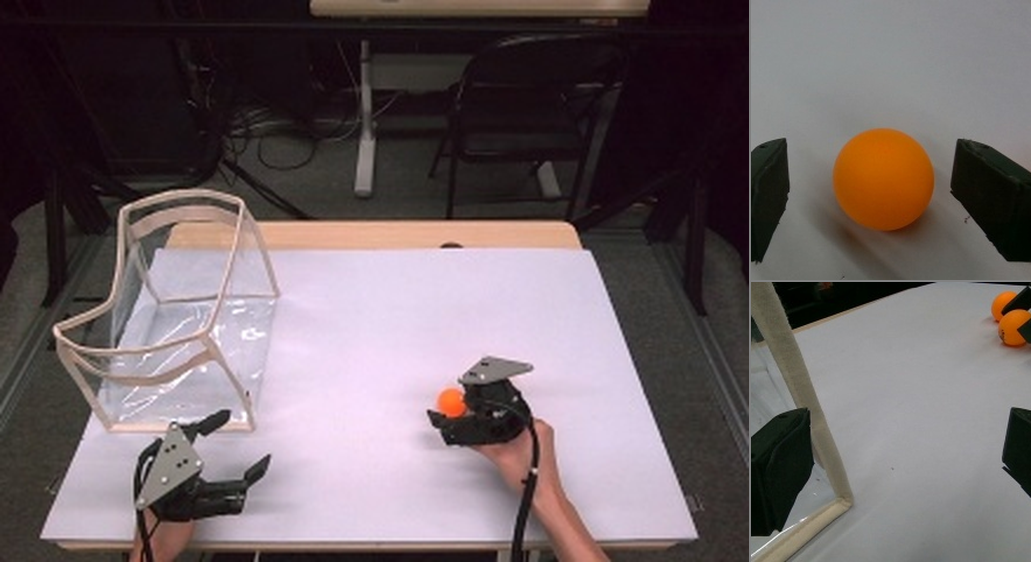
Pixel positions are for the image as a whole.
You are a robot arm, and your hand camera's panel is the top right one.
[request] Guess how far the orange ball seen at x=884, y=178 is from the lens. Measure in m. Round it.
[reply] The orange ball seen at x=884, y=178 sits about 0.09 metres away.
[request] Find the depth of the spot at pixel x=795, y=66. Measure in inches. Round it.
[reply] Looks like 6 inches.
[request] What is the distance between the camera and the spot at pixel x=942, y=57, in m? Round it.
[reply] The spot at pixel x=942, y=57 sits about 0.17 metres away.
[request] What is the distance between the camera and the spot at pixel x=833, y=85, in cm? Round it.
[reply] I'd say 15 centimetres.
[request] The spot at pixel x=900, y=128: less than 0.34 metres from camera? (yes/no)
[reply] yes
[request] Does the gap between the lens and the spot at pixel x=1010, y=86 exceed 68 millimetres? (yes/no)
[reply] yes
